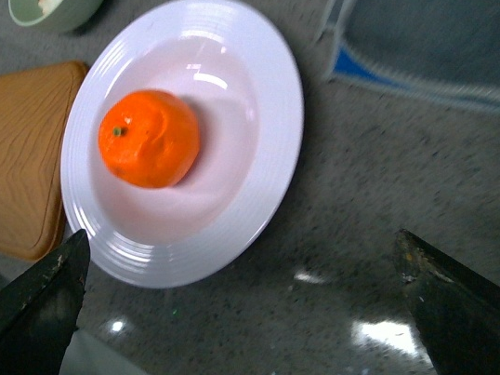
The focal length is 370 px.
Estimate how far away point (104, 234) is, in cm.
28.5
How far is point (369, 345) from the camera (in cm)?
20.3
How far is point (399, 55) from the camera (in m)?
0.214
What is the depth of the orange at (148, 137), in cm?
26.9
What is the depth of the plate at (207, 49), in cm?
26.4
